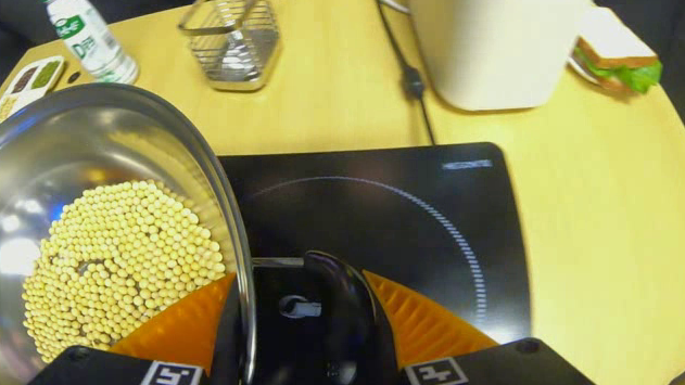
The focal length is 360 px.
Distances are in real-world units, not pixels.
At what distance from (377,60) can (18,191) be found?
0.387 m

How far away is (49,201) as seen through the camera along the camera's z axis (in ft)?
0.623

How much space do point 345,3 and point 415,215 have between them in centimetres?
38.1

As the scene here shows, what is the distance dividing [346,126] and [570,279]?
0.874ft

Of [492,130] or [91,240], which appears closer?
[91,240]

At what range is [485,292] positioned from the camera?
210mm

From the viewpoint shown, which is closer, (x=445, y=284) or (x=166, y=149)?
(x=166, y=149)

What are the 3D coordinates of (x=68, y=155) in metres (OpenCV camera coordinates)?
(-0.184, -0.019, 0.184)

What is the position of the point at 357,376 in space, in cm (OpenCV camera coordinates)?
(0.6, 6.2, 9.0)

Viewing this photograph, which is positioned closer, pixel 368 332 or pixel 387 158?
pixel 368 332

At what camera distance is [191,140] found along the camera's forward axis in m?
0.141

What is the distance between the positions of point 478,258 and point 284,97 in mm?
268

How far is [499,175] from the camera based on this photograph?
245mm

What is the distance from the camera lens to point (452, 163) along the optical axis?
254 millimetres

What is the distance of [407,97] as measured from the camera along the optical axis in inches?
13.59

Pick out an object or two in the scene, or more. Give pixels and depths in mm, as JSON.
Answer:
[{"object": "induction cooktop", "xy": [404, 215], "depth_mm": 239}, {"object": "pot", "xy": [58, 205], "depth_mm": 194}]

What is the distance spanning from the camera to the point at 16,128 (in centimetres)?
15.6

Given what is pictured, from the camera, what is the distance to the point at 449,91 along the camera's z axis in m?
0.312
